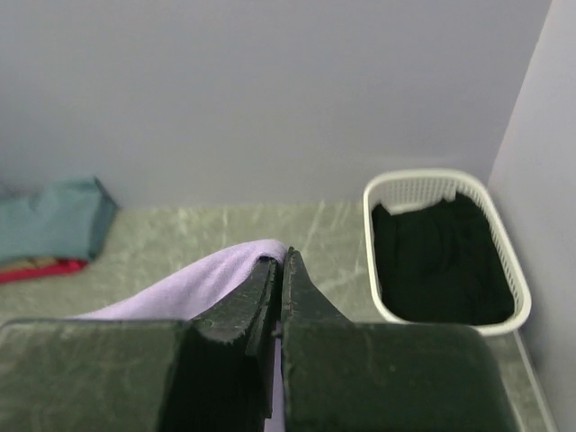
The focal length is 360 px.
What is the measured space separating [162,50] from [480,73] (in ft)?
1.814

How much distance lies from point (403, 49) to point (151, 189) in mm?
649

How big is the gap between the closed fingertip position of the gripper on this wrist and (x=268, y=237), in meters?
0.653

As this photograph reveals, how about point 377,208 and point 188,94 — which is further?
point 377,208

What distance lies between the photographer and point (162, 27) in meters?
0.592

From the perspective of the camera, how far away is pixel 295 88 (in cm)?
65.1

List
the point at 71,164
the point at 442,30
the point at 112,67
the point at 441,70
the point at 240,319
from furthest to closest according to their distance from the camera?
the point at 71,164 > the point at 112,67 > the point at 441,70 > the point at 442,30 > the point at 240,319

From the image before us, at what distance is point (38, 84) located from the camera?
695mm

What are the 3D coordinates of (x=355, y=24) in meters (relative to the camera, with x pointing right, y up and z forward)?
(0.097, 0.303, 0.561)

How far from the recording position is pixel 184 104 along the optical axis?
69.8 centimetres

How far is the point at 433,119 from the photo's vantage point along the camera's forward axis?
0.671 m

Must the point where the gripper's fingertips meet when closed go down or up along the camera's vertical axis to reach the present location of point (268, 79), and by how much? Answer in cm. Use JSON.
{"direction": "up", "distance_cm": 26.4}

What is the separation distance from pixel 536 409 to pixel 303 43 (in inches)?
26.40

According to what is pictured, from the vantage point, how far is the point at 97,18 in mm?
591

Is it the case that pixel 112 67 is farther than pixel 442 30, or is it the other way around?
pixel 112 67

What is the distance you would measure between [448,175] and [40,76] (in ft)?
2.753

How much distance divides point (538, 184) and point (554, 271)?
0.460 ft

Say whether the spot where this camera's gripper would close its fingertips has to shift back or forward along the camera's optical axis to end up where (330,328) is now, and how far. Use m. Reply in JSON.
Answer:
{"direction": "back", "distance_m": 0.116}

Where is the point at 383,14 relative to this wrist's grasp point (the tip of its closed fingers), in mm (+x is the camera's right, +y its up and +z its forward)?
(143, 330, 398)

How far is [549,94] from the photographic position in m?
0.528

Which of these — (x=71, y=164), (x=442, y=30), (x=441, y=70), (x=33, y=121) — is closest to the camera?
(x=442, y=30)

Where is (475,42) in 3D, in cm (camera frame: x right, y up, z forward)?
(29.0, 27.6, 56.4)

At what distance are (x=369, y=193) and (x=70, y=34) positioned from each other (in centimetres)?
62.3

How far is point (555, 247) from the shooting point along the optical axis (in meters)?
0.527

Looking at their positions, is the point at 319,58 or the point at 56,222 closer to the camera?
the point at 319,58

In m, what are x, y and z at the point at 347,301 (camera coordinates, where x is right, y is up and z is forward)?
(0.099, -0.163, 0.669)

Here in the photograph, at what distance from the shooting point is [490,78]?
0.603 meters
